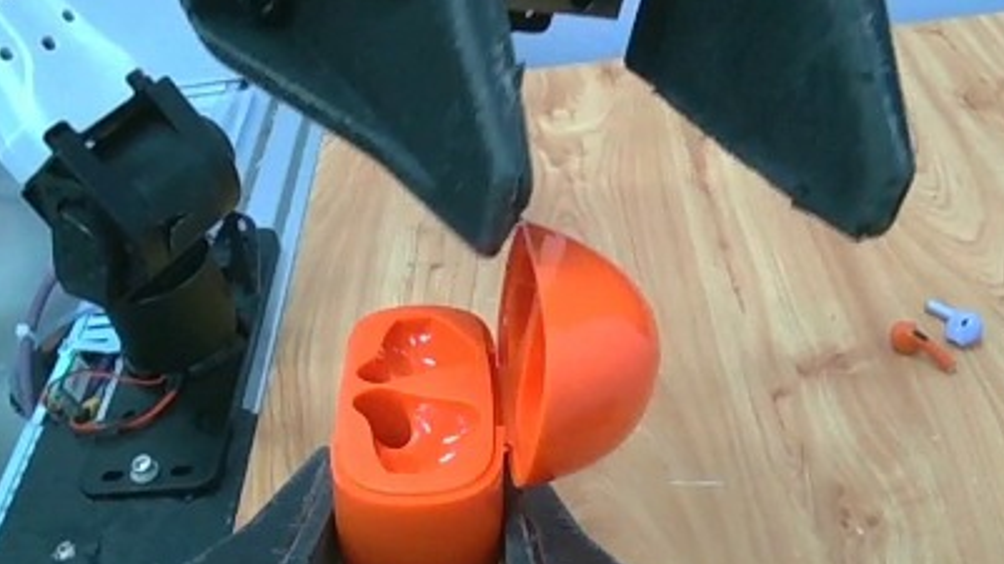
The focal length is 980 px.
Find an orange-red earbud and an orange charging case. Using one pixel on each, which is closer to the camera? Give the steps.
Orange-red earbud: pixel (907, 339), depth ≈ 46.1 cm
Orange charging case: pixel (434, 404), depth ≈ 12.2 cm
Depths: 12.2 < 46.1
Closer to the camera: orange charging case
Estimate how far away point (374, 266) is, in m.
0.58
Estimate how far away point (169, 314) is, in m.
0.48
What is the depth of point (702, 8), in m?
0.17
